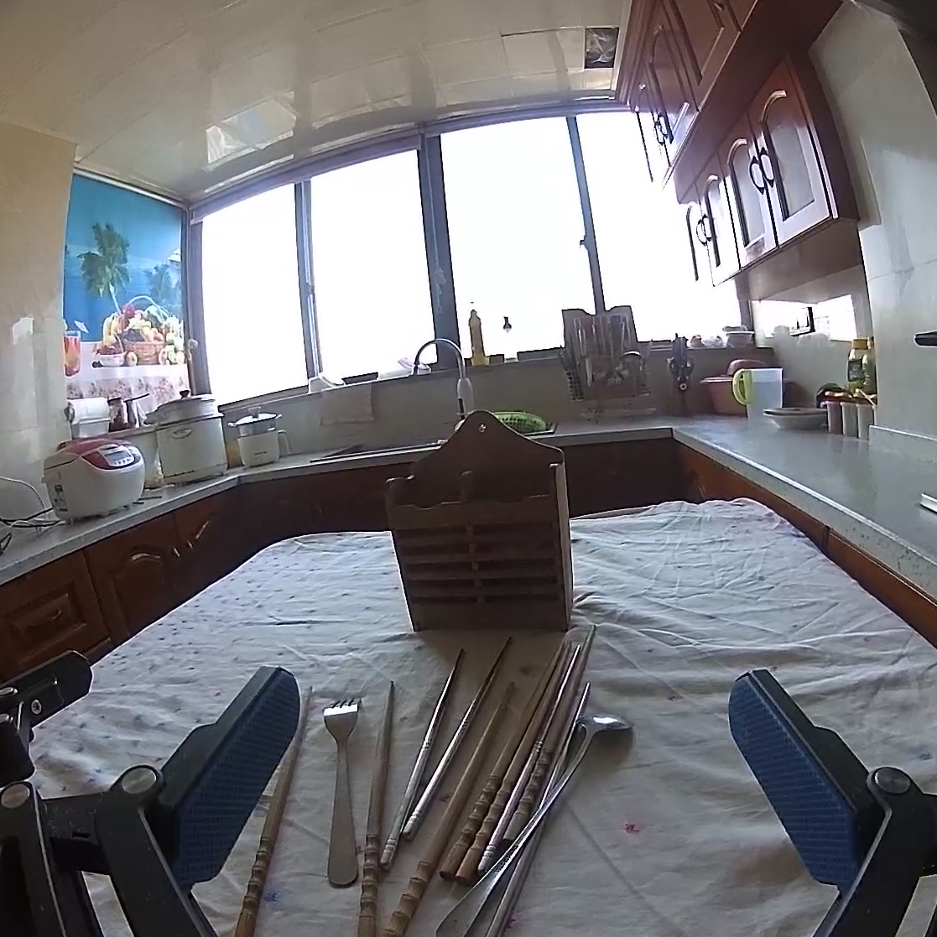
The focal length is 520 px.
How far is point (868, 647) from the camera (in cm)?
32.0
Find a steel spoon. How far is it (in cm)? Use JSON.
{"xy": [543, 819], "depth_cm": 23.0}
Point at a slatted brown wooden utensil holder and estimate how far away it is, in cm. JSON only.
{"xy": [484, 559], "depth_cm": 40.7}
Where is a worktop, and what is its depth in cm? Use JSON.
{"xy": [752, 617], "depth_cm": 40.4}
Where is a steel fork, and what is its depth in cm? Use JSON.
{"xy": [343, 785], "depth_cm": 26.1}
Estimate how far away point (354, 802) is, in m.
0.25
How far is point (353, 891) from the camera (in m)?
0.19
